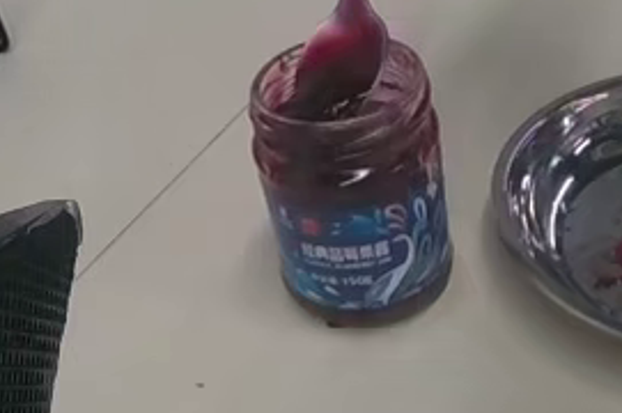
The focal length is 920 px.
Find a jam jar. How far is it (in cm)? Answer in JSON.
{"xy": [350, 177], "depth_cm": 25.2}
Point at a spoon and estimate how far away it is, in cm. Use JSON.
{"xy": [340, 63], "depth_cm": 25.1}
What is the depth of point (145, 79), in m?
0.44
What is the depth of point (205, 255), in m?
0.33
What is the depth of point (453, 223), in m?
0.32
